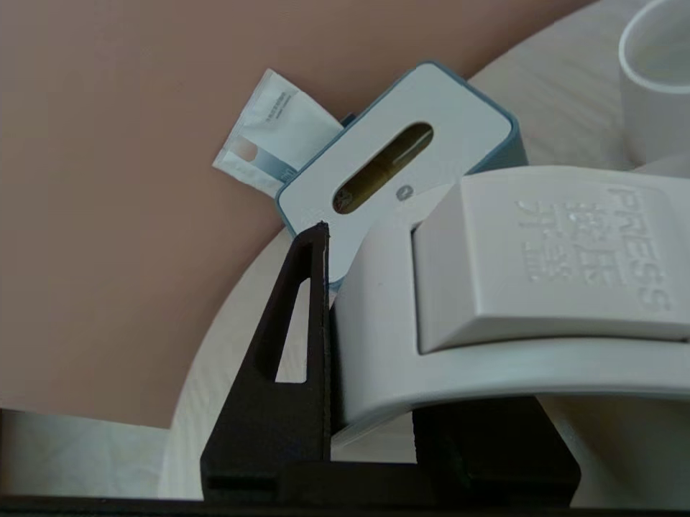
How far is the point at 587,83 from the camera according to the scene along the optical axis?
41.9 centimetres

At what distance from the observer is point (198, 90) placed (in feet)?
1.184

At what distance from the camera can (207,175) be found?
425mm

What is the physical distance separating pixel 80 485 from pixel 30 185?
5.632ft

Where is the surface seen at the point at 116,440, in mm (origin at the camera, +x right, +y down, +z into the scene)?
(-827, 661, 1648)

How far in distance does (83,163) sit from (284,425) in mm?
360

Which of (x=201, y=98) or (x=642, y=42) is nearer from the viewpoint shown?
(x=642, y=42)

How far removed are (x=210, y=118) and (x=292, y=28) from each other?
0.314ft

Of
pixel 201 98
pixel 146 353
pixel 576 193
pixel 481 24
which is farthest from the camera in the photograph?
pixel 146 353

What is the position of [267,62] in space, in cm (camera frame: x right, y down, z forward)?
(-6.1, -15.6, 37.0)

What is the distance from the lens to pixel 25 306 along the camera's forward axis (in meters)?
0.442

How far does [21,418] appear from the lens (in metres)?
1.997

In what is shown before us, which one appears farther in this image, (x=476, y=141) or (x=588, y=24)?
(x=588, y=24)

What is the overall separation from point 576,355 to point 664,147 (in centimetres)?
33.9

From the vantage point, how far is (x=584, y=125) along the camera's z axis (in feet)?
1.339

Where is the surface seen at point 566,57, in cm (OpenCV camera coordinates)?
(20.3, -18.4, 43.7)

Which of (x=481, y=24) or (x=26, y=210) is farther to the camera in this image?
(x=481, y=24)

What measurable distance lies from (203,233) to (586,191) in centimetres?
44.4

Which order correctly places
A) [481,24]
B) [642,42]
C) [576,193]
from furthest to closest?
1. [481,24]
2. [642,42]
3. [576,193]

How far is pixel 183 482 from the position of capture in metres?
0.440

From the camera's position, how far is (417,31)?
41.3 cm

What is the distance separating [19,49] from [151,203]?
0.159m

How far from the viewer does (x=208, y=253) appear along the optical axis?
50.3 centimetres
